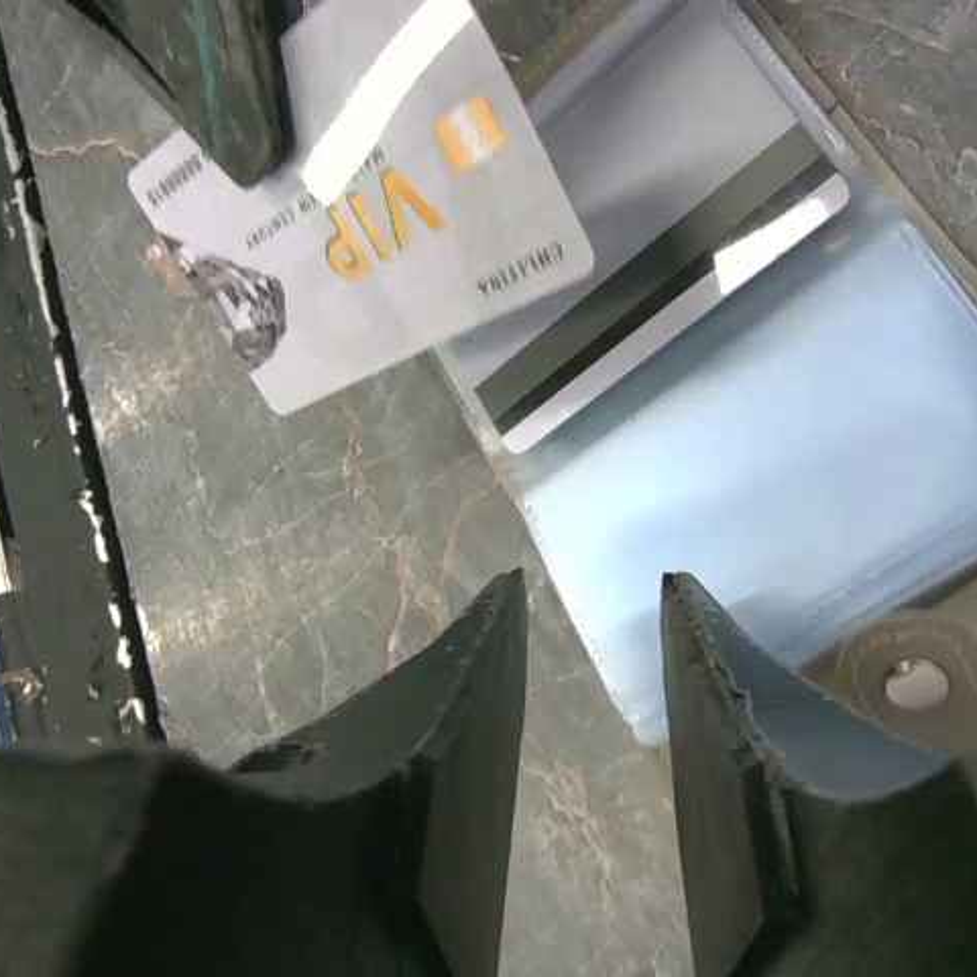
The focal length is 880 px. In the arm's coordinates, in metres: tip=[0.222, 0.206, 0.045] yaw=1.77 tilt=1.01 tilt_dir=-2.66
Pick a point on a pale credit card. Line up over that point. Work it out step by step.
Pale credit card: pixel (406, 235)
Going straight down, the gripper lands at: (671, 582)
Offset right in the picture ~ -0.026 m
Offset up in the picture ~ 0.059 m
Picture right, in the arm's axes = (cos(yaw), sin(yaw)) = (cos(1.77), sin(1.77)) = (-0.198, 0.980)
Picture up, in the arm's axes = (-sin(yaw), cos(yaw)) = (-0.980, -0.198)
Move = offset right * picture right + offset up * picture up = -0.026 * (-0.198, 0.980) + 0.059 * (-0.980, -0.198) = (-0.053, -0.037) m
Target = tip + move = (0.222, 0.206) + (-0.053, -0.037) = (0.169, 0.169) m
Distance to move = sqrt((-0.053)**2 + (-0.037)**2) = 0.065 m
Lined up before the move (within 0.02 m)? 0.065 >= 0.02, so no
